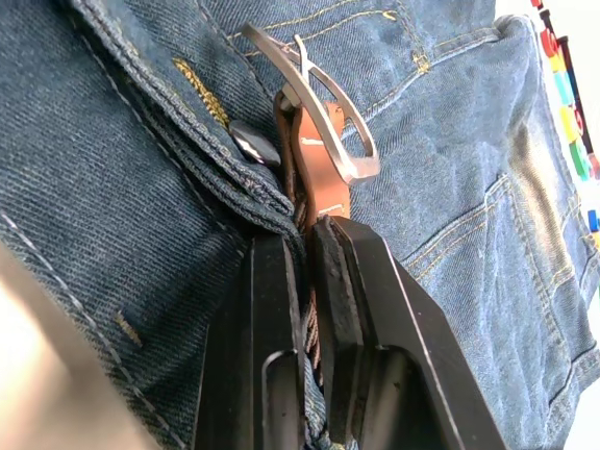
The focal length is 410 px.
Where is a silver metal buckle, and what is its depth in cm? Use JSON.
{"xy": [349, 172], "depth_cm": 9.6}
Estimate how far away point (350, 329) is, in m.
0.064
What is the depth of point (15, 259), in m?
0.075
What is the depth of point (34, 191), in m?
0.075
